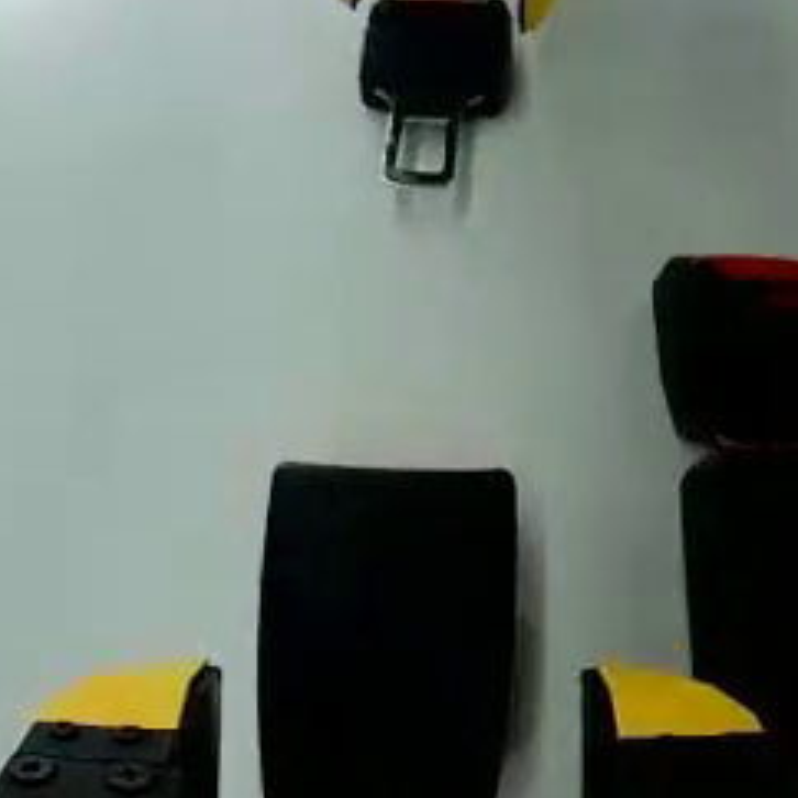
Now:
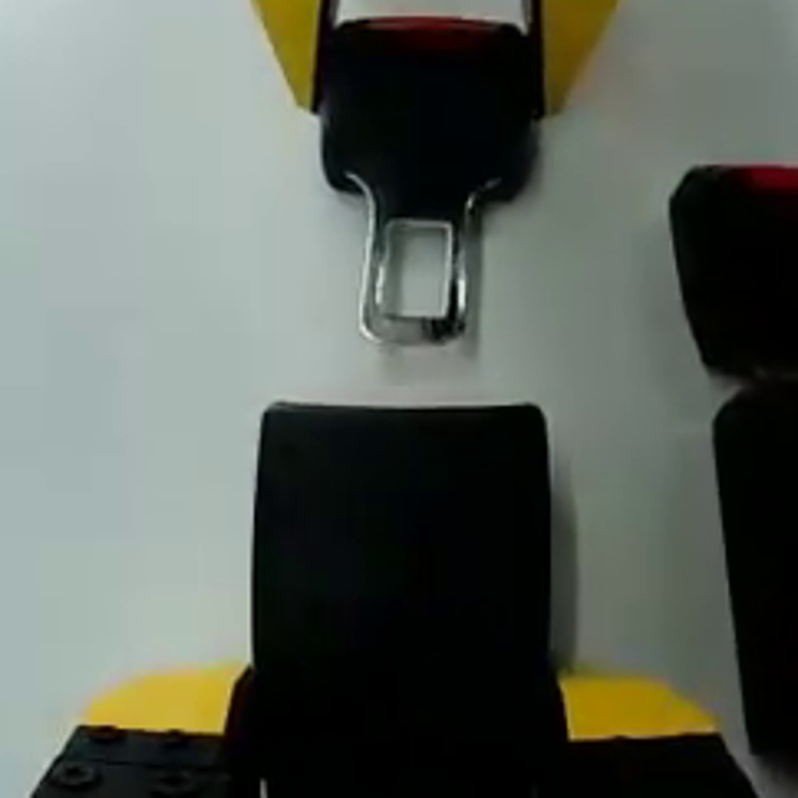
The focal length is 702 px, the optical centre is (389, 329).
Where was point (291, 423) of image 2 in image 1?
[298, 479]
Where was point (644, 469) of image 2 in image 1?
[616, 526]
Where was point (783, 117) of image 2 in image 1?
[772, 203]
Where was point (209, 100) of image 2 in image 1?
[243, 166]
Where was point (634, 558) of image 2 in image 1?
[602, 604]
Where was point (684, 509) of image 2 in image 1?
[650, 563]
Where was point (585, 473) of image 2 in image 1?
[562, 526]
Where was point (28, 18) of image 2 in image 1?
[75, 69]
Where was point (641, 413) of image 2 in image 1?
[616, 476]
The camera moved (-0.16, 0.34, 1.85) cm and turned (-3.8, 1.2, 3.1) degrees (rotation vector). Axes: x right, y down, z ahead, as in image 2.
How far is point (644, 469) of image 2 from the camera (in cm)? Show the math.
Match in image 1: (616, 526)
Lens distortion: too large to triangulate
Depth ≈ 13.7 cm
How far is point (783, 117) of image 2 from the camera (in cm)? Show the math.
Match in image 1: (772, 203)
Lens distortion: too large to triangulate
Depth ≈ 17.8 cm
